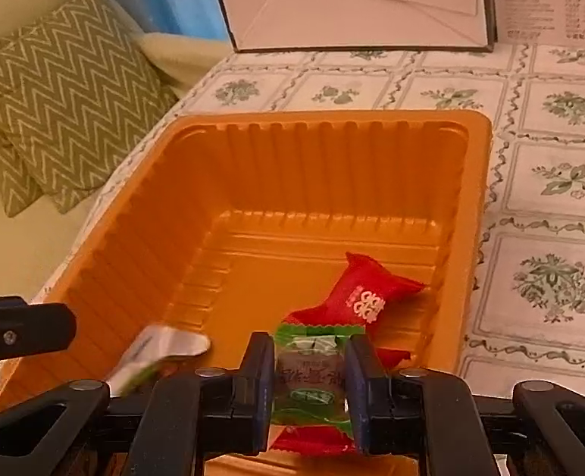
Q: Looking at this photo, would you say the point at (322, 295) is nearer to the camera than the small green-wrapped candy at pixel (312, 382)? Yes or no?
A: No
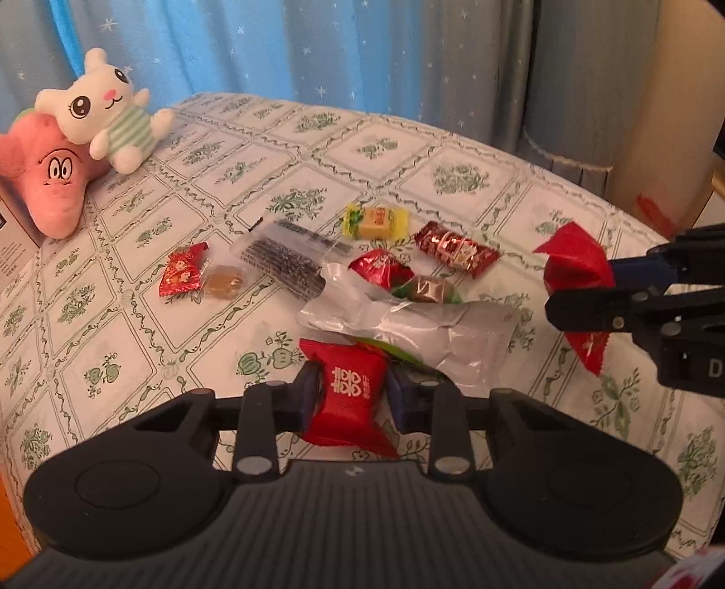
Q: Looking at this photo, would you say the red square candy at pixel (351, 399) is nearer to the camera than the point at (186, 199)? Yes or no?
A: Yes
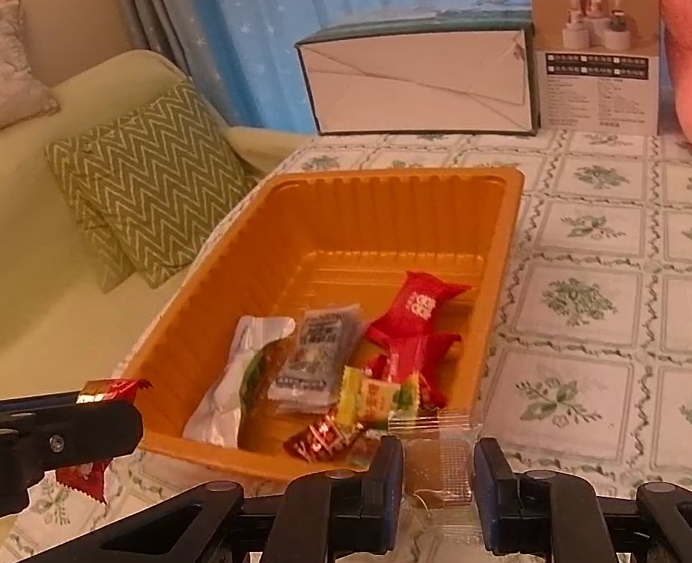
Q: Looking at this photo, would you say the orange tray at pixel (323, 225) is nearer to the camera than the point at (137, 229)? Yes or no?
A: Yes
